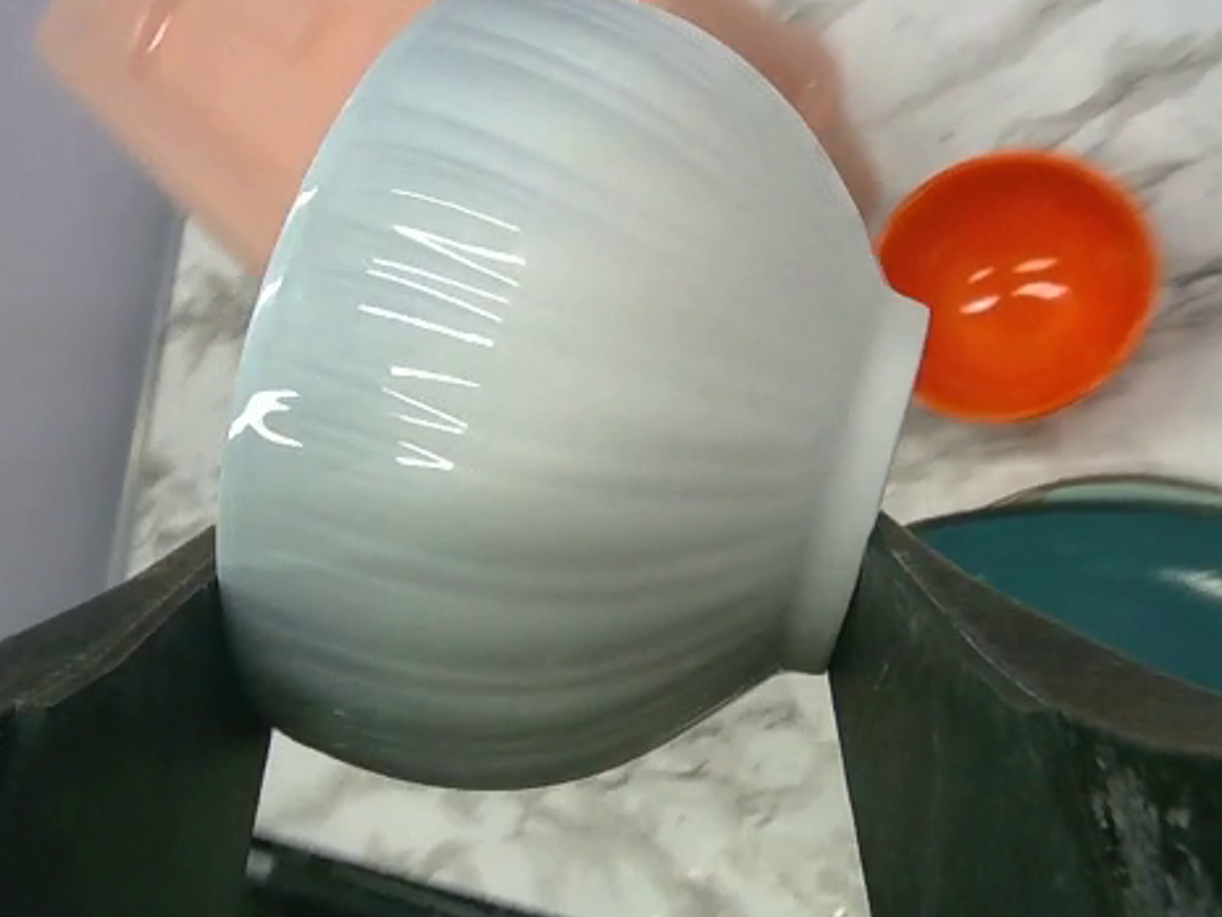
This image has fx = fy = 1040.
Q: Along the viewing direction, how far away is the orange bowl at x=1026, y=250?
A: 16.9in, roughly.
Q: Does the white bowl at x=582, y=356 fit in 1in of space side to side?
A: Nope.
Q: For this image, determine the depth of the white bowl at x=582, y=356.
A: Around 4.0in.
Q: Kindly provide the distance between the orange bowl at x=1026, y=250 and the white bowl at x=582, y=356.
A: Straight line: 14.9in.
